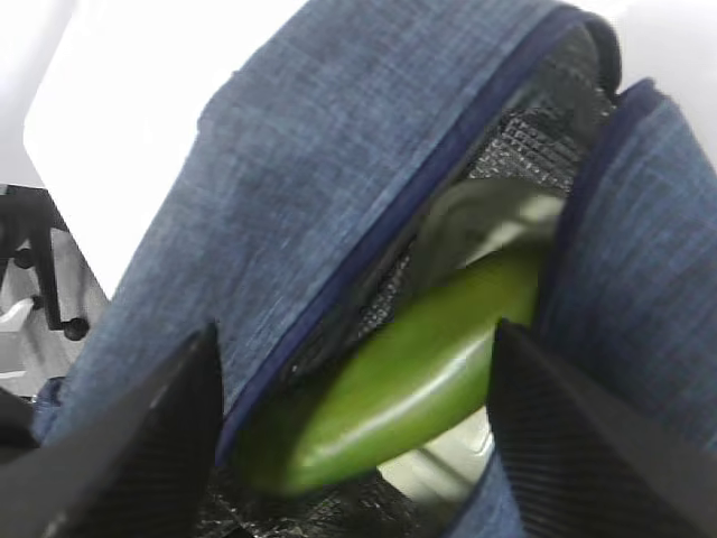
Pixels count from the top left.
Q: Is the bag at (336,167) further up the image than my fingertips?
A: Yes.
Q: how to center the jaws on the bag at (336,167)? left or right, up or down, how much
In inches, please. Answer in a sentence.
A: Shift it 0.2 inches to the left and 1.5 inches up.
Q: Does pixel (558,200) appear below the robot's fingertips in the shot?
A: No.
